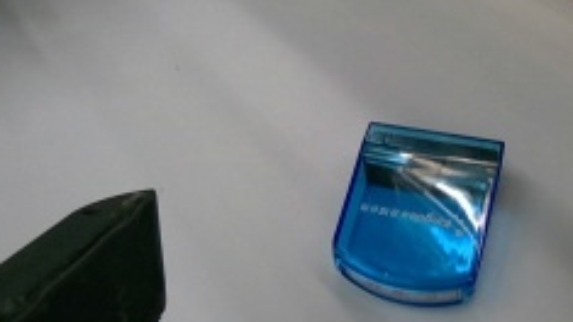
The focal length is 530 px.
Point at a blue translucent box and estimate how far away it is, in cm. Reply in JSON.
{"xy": [410, 235], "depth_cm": 16.9}
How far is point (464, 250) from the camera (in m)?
0.164
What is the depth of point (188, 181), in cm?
21.8
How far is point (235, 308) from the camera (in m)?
0.182
